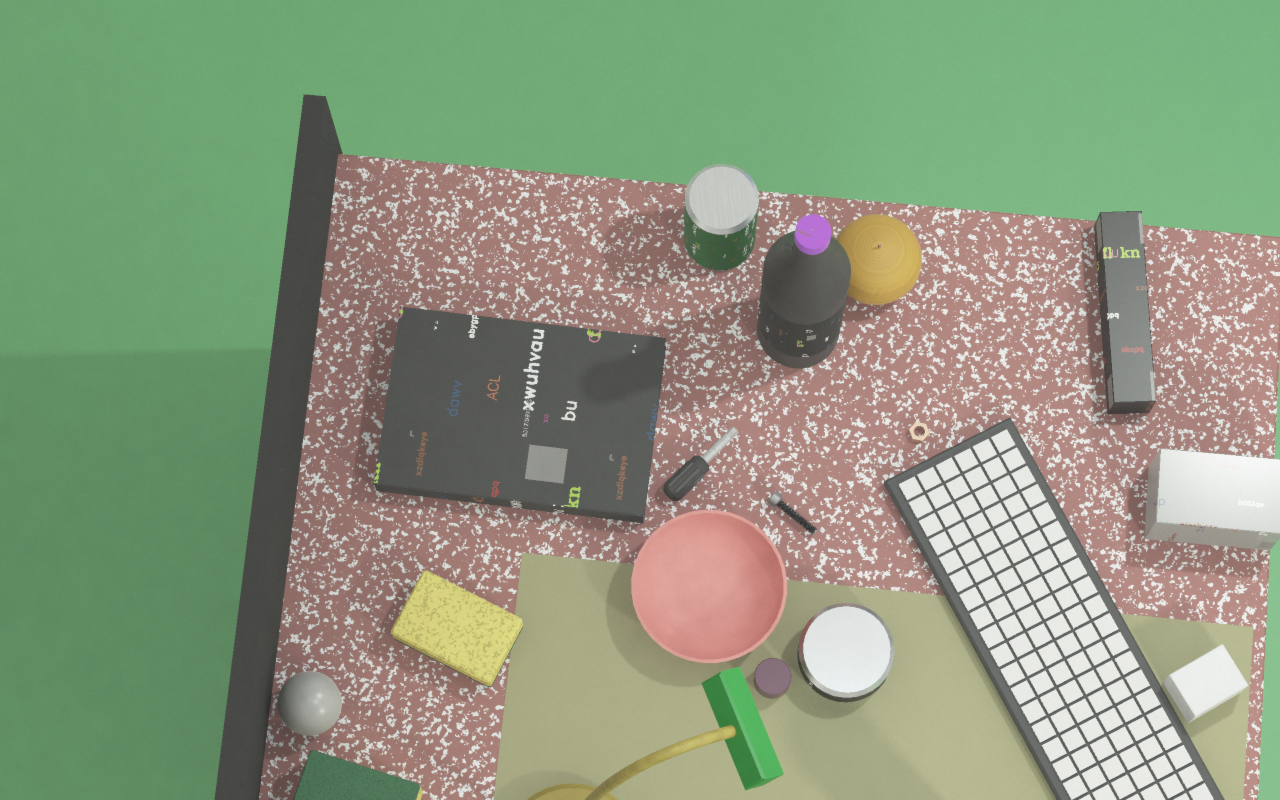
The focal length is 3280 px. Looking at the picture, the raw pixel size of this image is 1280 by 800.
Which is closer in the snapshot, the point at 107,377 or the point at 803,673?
the point at 803,673

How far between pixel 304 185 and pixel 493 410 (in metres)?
0.265

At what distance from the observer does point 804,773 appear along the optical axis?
2.907 m

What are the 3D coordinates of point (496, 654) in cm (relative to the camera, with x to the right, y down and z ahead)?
(-12.7, 22.6, 290.5)

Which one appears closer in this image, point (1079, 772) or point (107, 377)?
point (1079, 772)

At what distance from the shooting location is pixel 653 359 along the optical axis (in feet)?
9.747

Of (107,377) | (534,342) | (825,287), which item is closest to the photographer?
(825,287)

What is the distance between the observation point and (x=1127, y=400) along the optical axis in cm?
294.4

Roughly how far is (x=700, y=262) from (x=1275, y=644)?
101.4 cm

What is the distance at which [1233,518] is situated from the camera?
9.476 ft

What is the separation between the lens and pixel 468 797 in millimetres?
2904

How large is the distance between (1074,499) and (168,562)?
46.67 inches

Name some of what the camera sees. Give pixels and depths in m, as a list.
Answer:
- bottle (803, 294): 2.799 m
- block (1205, 683): 2.882 m

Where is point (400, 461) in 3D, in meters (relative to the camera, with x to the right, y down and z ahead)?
(-0.216, 0.055, 2.949)

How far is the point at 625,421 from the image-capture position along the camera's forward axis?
2.957 metres

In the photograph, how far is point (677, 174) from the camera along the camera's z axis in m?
3.811

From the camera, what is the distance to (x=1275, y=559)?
3695mm

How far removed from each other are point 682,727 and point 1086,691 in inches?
14.17
